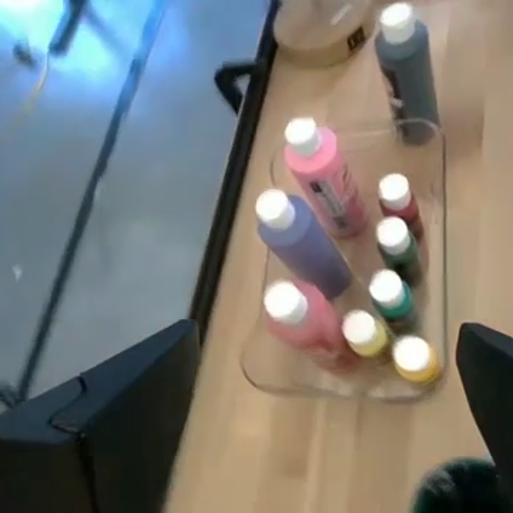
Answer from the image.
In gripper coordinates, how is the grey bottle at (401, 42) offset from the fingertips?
right 9.5 cm, then up 10.0 cm, then forward 36.3 cm

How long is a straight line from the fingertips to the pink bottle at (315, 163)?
31.1 cm

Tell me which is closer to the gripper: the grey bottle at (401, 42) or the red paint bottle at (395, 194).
the red paint bottle

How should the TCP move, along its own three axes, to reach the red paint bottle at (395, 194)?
right 8.7 cm, then down 2.8 cm, then forward 30.5 cm

